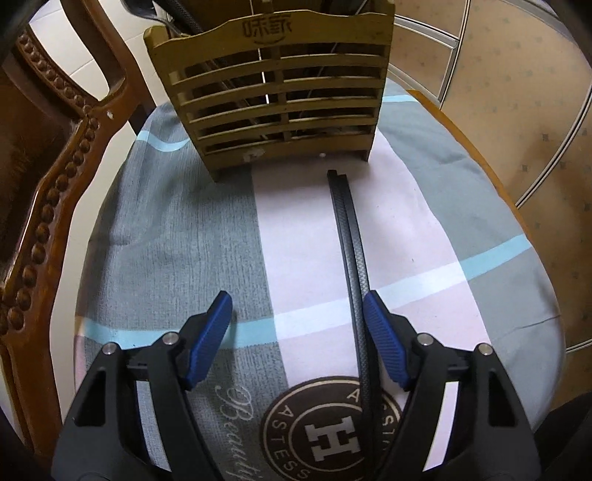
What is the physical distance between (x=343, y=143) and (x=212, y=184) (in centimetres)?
11.4

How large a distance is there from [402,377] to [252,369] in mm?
85

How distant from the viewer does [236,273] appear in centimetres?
14.2

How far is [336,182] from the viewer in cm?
17.0

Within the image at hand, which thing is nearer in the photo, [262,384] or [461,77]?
[262,384]

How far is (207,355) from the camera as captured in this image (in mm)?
81

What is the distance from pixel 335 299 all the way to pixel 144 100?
29.4 cm

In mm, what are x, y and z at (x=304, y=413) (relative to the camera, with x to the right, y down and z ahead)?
(5, 97, 96)

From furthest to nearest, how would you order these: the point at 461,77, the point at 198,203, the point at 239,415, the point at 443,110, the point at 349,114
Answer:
the point at 443,110 > the point at 461,77 > the point at 198,203 > the point at 349,114 > the point at 239,415

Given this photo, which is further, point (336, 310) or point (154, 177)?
point (154, 177)

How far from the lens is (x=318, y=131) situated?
159 millimetres

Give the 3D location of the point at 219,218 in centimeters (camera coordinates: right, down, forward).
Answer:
(-5.8, -1.2, 16.4)

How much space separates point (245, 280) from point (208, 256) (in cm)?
3.3

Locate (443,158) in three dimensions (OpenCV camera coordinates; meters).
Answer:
(0.139, -0.072, 0.174)

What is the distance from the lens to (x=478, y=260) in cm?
12.5

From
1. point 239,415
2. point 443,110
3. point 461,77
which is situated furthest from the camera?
point 443,110

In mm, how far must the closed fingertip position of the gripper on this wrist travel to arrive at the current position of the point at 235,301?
38

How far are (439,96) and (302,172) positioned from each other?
676 mm

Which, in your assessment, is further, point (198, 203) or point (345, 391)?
point (198, 203)

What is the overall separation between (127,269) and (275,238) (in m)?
0.12

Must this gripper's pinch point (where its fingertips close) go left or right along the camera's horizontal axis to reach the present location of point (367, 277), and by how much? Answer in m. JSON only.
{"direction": "right", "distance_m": 0.044}

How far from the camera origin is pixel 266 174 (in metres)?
0.18

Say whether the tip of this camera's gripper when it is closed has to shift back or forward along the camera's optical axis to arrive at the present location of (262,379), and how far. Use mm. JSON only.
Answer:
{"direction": "back", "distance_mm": 22}

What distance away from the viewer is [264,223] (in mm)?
159

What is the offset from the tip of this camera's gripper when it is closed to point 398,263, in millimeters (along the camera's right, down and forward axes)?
(65, -16, 4)

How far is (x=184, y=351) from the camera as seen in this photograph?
71 mm

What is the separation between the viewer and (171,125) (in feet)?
0.75
